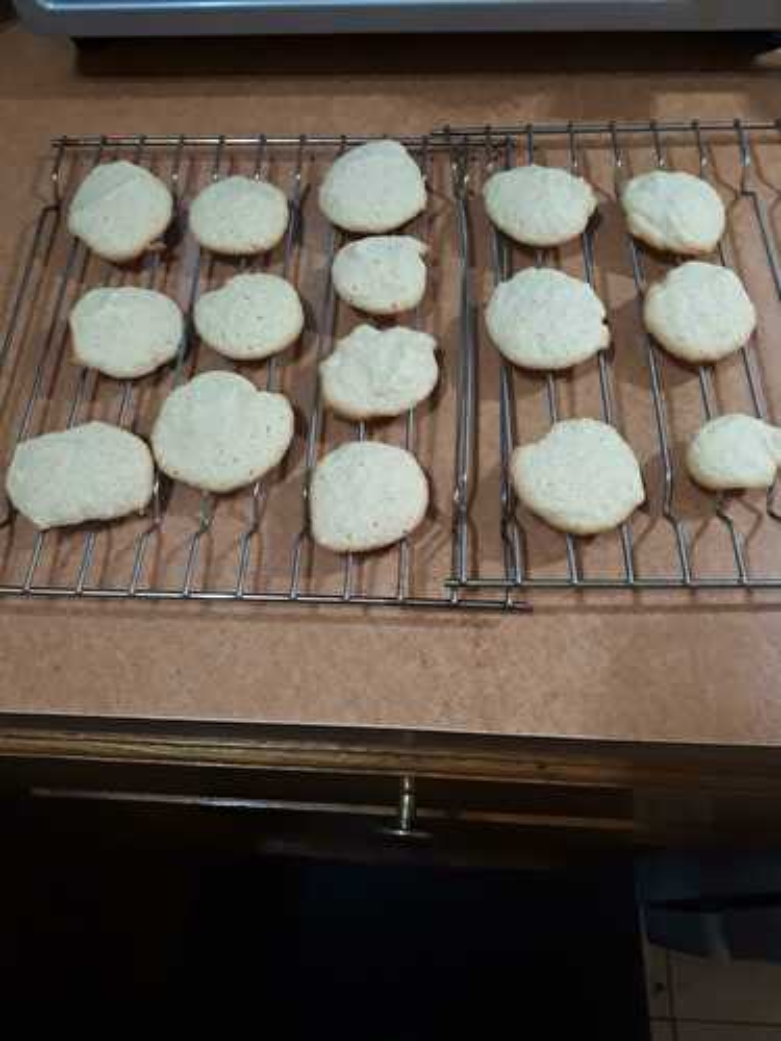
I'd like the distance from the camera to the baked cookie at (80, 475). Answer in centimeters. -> 80.1 cm
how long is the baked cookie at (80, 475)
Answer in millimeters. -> 92 mm
